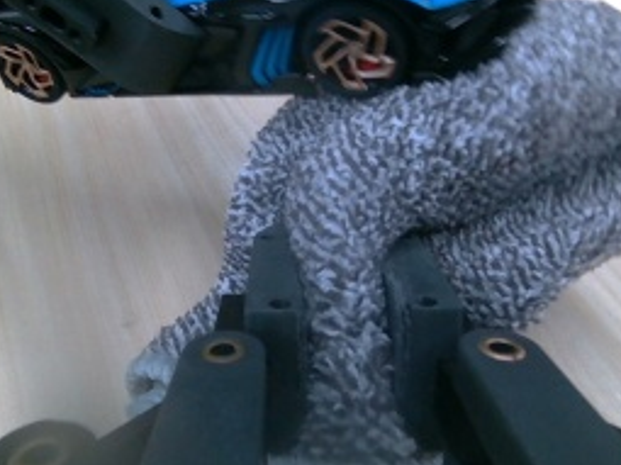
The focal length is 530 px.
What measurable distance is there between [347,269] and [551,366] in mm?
33

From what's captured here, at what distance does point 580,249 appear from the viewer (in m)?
0.094

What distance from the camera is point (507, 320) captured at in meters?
0.092

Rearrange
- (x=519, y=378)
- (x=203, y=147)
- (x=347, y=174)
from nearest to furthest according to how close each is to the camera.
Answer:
1. (x=519, y=378)
2. (x=347, y=174)
3. (x=203, y=147)

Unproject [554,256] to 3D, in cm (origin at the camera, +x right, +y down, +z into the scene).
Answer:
(4.2, 0.4, 9.3)

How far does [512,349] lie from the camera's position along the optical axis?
0.236ft

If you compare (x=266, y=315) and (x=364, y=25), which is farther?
(x=364, y=25)

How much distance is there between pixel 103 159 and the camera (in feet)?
0.752

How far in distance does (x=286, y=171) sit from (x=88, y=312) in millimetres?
124

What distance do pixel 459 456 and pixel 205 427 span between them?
3.5 cm

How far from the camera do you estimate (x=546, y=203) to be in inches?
3.79

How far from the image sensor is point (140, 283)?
19.6cm

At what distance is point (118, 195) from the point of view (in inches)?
8.60

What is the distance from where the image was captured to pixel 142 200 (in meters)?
0.216

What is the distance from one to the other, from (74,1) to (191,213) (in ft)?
0.375

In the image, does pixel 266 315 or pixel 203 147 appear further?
pixel 203 147

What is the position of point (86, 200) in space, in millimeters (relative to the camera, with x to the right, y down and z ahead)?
(-94, -13, 218)

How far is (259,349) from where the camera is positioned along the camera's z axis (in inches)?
2.73

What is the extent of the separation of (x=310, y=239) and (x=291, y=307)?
17 millimetres

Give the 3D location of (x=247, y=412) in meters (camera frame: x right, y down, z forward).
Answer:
(-0.007, 0.020, 0.058)

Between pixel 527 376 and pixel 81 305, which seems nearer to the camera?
pixel 527 376

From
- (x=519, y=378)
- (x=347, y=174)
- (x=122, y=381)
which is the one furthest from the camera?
(x=122, y=381)

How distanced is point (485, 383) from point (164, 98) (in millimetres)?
219
